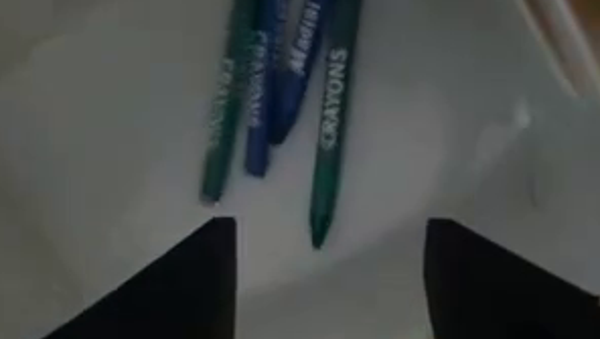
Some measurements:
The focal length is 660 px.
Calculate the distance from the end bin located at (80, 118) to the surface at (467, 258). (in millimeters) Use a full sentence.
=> As the crow flies, the end bin located at (80, 118) to the surface at (467, 258) is 169 millimeters.
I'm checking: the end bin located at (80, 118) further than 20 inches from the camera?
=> No.
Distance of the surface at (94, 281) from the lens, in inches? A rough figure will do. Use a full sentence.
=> From the lens, the surface at (94, 281) is about 10 inches away.
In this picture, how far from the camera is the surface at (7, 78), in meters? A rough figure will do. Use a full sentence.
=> Looking through the camera, the surface at (7, 78) is about 0.22 meters away.
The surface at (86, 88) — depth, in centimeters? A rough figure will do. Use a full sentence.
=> The surface at (86, 88) has a depth from the camera of 22 centimeters.
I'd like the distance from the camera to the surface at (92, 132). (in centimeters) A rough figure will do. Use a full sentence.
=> The range from the camera to the surface at (92, 132) is 22 centimeters.
